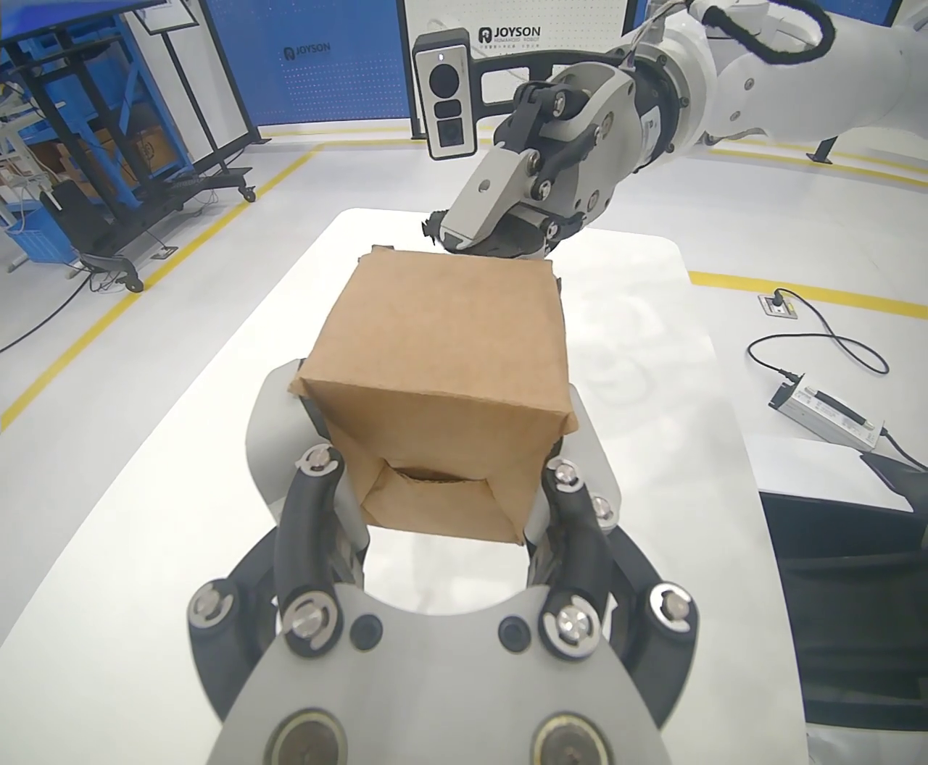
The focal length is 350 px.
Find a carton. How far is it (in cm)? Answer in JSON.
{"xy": [443, 376], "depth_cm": 9.8}
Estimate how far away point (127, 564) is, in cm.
26.8
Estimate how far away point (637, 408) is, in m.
0.354
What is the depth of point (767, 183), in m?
1.956
